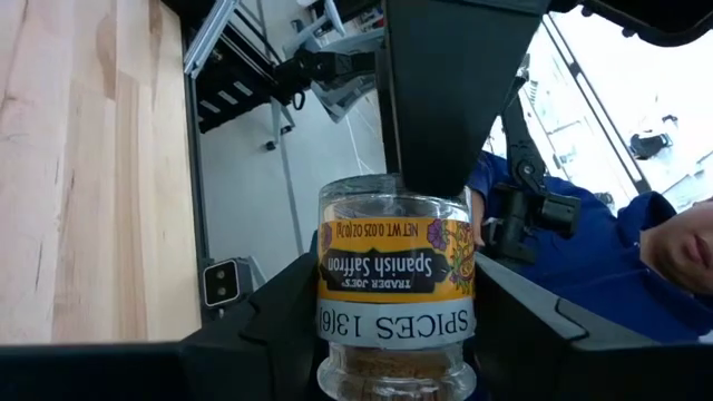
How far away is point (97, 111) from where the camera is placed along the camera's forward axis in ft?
1.18

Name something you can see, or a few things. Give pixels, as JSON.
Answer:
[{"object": "small glass spice jar", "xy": [396, 262]}]

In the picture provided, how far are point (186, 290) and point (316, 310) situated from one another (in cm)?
34.9

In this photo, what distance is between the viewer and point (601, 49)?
3.13 meters

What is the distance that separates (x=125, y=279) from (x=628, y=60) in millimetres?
3837

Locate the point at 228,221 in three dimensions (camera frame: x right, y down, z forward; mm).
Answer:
(-632, 83, 1741)

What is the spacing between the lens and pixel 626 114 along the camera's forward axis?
9.921ft

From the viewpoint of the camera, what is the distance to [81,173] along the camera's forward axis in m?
0.32

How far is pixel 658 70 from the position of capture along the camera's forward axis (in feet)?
9.31

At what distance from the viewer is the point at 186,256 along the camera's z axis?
15.66 inches

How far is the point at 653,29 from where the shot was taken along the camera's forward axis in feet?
0.40

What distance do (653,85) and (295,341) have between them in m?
3.80

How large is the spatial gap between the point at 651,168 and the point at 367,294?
369.9 cm

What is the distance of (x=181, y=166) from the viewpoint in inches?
17.31

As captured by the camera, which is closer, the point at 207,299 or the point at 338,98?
the point at 207,299

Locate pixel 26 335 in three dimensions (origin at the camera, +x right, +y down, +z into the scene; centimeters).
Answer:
(-23.0, 9.1, 24.7)

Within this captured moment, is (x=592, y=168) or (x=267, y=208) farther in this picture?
(x=592, y=168)

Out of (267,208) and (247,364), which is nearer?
(247,364)
